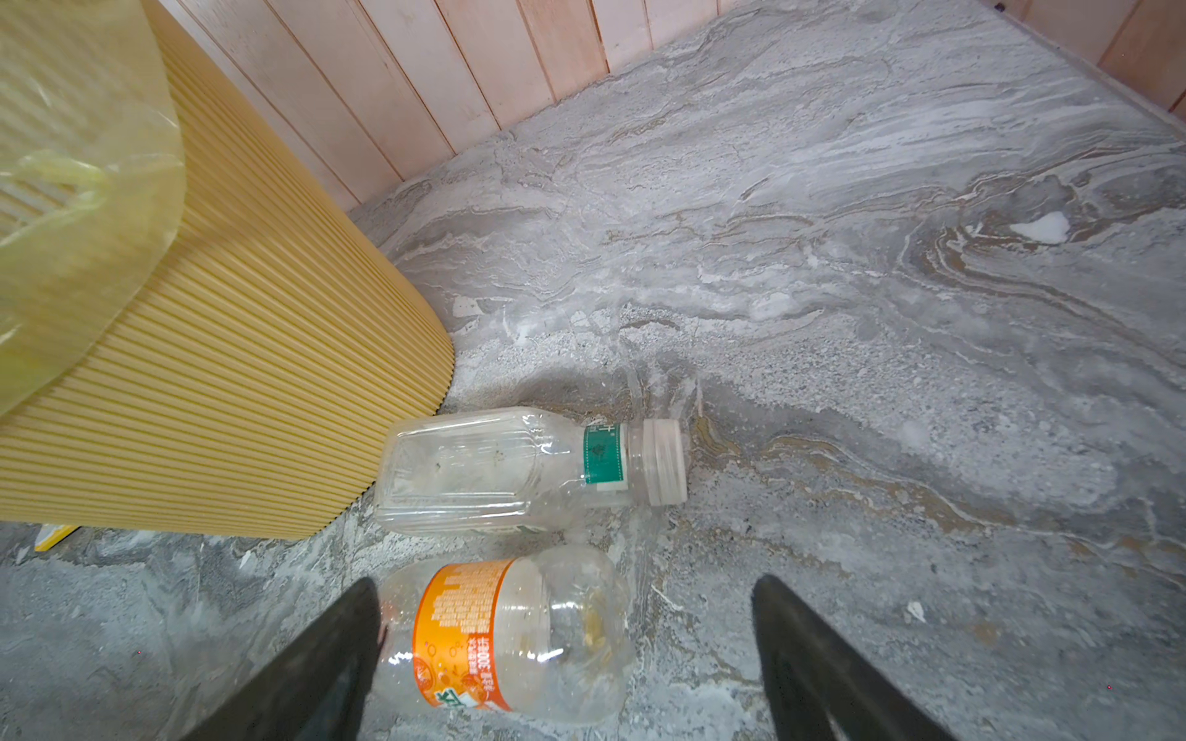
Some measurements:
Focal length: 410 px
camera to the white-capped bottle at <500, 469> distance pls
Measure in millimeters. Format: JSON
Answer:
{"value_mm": 210}
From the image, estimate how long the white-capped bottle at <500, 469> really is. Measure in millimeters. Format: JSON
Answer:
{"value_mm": 163}
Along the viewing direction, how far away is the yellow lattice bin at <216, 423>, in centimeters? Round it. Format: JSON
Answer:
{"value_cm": 21}
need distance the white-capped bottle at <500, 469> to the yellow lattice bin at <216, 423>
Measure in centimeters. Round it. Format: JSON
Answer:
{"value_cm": 15}
